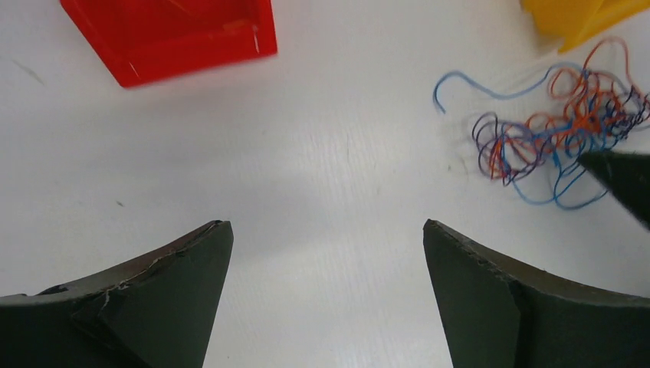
1. Sideways distance, fingertips to the yellow bin located at <572, 19>?
A: 21.9cm to the right
B: 21.9cm to the left
A
